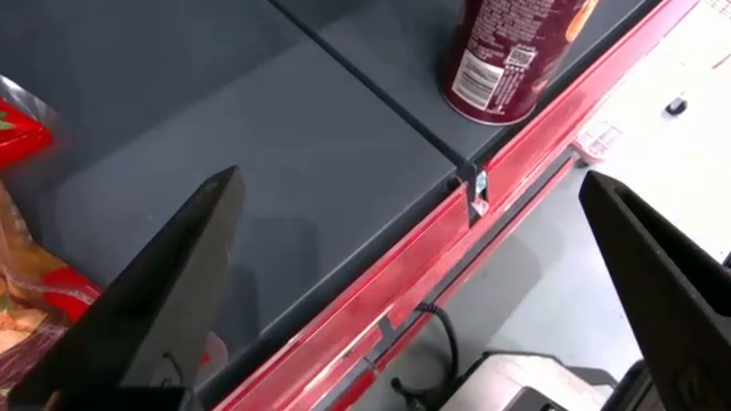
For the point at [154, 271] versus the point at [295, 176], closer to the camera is the point at [154, 271].
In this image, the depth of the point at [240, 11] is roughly 302 millimeters.
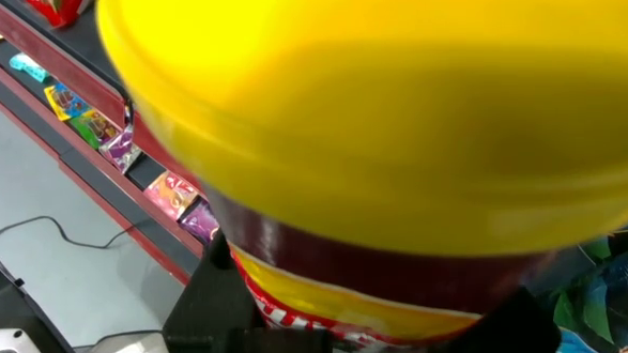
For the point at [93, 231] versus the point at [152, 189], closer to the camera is the point at [152, 189].
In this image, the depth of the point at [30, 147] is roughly 1363 millimeters.
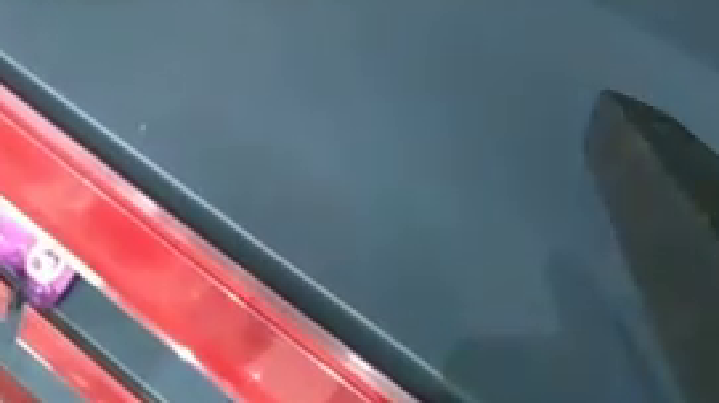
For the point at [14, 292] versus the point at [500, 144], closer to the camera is the point at [500, 144].
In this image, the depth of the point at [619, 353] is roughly 244 millimeters.
